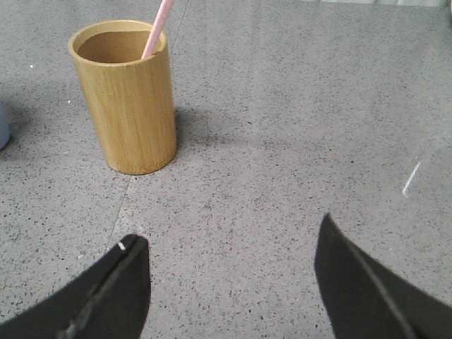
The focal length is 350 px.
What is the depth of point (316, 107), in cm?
45.3
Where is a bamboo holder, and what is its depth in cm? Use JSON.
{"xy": [126, 88], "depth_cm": 29.0}
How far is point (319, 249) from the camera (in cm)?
10.9
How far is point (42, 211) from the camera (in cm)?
33.7
